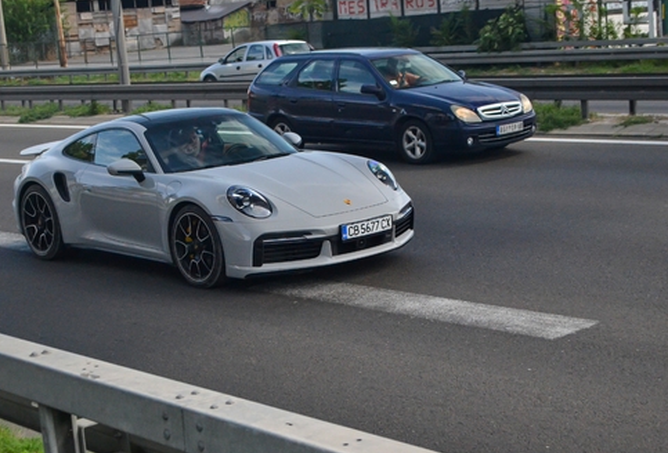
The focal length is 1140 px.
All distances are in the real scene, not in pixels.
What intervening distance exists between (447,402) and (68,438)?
8.01ft

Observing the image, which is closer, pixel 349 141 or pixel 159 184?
pixel 159 184

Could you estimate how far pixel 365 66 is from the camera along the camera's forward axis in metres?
15.5

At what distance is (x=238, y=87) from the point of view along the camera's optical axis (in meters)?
22.6

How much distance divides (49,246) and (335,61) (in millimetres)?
6614

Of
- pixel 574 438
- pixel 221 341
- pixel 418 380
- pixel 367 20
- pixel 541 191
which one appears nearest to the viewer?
pixel 574 438

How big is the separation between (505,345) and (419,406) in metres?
1.14

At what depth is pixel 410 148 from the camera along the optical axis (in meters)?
15.2

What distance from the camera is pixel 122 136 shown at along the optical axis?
9.86 metres

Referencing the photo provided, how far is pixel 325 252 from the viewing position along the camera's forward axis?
28.0 feet

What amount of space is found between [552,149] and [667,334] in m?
8.91

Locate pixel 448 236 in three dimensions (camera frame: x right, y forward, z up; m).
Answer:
(1.05, 10.35, -0.09)

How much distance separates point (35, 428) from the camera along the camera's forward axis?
415cm

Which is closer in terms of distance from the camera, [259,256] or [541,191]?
[259,256]

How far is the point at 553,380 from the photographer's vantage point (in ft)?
19.9

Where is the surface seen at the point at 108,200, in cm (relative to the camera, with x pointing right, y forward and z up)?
(-192, 964, 22)

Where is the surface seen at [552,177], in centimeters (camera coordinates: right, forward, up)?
(253, 1317, 57)

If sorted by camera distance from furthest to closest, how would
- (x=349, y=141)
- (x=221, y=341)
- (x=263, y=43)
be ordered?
(x=263, y=43)
(x=349, y=141)
(x=221, y=341)

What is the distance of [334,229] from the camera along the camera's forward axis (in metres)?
8.51

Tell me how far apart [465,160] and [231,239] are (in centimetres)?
721

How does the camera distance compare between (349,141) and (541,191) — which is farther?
(349,141)

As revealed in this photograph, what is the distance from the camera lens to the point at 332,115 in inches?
624

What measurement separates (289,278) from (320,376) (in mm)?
2703
